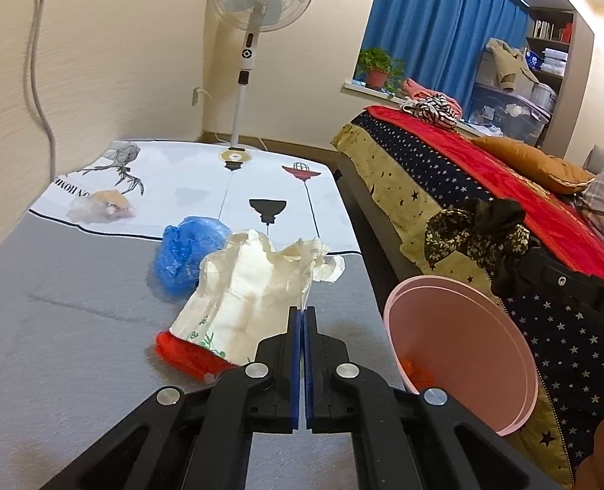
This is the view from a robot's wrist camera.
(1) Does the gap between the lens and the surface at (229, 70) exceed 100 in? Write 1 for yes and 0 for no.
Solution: 0
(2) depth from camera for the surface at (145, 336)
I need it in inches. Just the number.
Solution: 8.1
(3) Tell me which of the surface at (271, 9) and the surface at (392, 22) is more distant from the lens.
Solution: surface at (392, 22)
